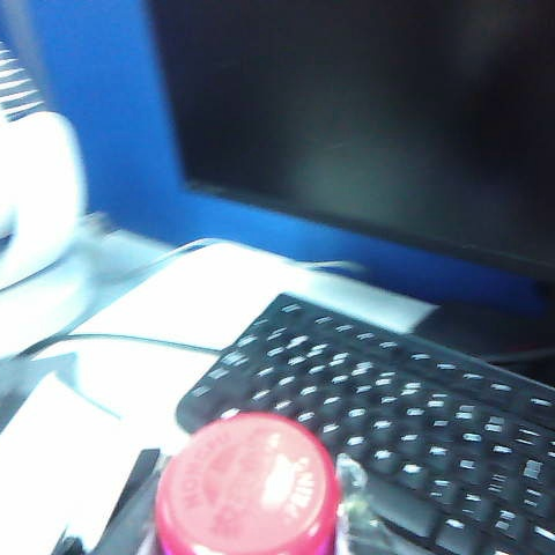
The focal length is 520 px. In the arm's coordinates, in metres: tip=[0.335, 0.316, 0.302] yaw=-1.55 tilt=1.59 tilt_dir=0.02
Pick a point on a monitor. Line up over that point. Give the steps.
Monitor: pixel (482, 132)
Going straight down, the gripper lands at: (253, 480)
Gap right in the image: about 0.095 m
Gap up in the image: about 0.207 m
Image right, in the arm's axes = (cos(yaw), sin(yaw)) = (cos(-1.55), sin(-1.55)) = (0.021, -1.000)
Image up, in the arm's axes = (-sin(yaw), cos(yaw)) = (1.000, 0.021)
Move = gap right * image right + gap up * image up = 0.095 * (0.021, -1.000) + 0.207 * (1.000, 0.021) = (0.209, -0.091) m
Target = tip + move = (0.335, 0.316) + (0.209, -0.091) = (0.544, 0.225) m
Distance to move = sqrt(0.209^2 + (-0.091)^2) = 0.228 m
Already lined up (within 0.02 m)? 0.228 >= 0.02, so no
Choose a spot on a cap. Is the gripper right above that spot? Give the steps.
Cap: pixel (251, 488)
Going straight down, the gripper lands at: (253, 480)
Gap right in the image: about 0.002 m
Gap up in the image: about -0.010 m
Image right, in the arm's axes = (cos(yaw), sin(yaw)) = (cos(-1.55), sin(-1.55)) = (0.021, -1.000)
Image up, in the arm's axes = (-sin(yaw), cos(yaw)) = (1.000, 0.021)
Move = gap right * image right + gap up * image up = 0.002 * (0.021, -1.000) + (-0.010) * (1.000, 0.021) = (-0.010, -0.002) m
Target = tip + move = (0.335, 0.316) + (-0.010, -0.002) = (0.325, 0.314) m
Distance to move = sqrt((-0.010)^2 + (-0.002)^2) = 0.010 m
Lined up (within 0.02 m)? 0.010 < 0.02, so yes
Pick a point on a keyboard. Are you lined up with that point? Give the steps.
Keyboard: pixel (487, 461)
Going straight down, the gripper lands at: (253, 480)
Gap right in the image: about 0.108 m
Gap up in the image: about 0.159 m
Image right, in the arm's axes = (cos(yaw), sin(yaw)) = (cos(-1.55), sin(-1.55)) = (0.021, -1.000)
Image up, in the arm's axes = (-sin(yaw), cos(yaw)) = (1.000, 0.021)
Move = gap right * image right + gap up * image up = 0.108 * (0.021, -1.000) + 0.159 * (1.000, 0.021) = (0.161, -0.105) m
Target = tip + move = (0.335, 0.316) + (0.161, -0.105) = (0.496, 0.211) m
Distance to move = sqrt(0.161^2 + (-0.105)^2) = 0.192 m
Lined up (within 0.02 m)? 0.192 >= 0.02, so no
